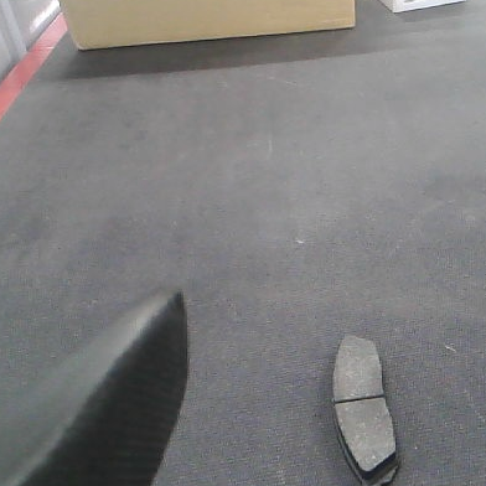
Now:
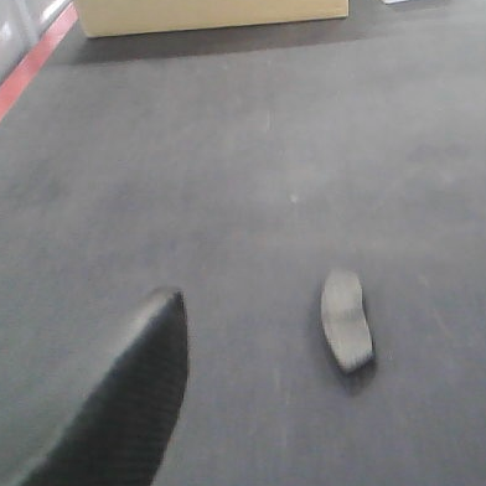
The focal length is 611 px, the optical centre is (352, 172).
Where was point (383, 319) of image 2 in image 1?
[406, 397]
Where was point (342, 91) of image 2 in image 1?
[351, 112]
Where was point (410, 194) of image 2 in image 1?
[430, 236]
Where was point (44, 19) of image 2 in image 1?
[34, 28]
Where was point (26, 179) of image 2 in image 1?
[4, 215]
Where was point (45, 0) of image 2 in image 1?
[35, 8]
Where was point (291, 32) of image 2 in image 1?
[295, 44]
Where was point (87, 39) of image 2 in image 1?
[78, 51]
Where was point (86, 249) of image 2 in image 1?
[66, 303]
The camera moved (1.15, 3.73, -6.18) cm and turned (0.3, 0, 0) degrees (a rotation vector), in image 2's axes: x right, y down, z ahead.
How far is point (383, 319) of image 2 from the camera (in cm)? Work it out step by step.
In image 1: (406, 397)
Lens distortion: small
With the camera's turn undone = (406, 397) rotated by (-0.3, 0, 0) degrees = (406, 401)
Shift in y = 401 - 319 = 82 px
Pixels from centre = 401 - 172 = 229 px
Depth = (focal length × move down - pixels from centre × move ahead) / shift = (611 × 3.73 - 229 × (-6.18)) / 82 = (2279.03 - (-1415.22)) / 82 = 3694.25 / 82 = 45.1 cm
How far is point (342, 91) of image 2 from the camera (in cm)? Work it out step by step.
In image 1: (351, 112)
Lens distortion: small
With the camera's turn undone = (351, 112) rotated by (-0.3, 0, 0) degrees = (351, 115)
Shift in y = 115 - 91 = 24 px
Pixels from centre = 115 - 172 = -57 px
Depth = (focal length × move down - pixels from centre × move ahead) / shift = (611 × 3.73 - (-57) × (-6.18)) / 24 = (2279.03 - 352.26) / 24 = 1926.77 / 24 = 80.3 cm
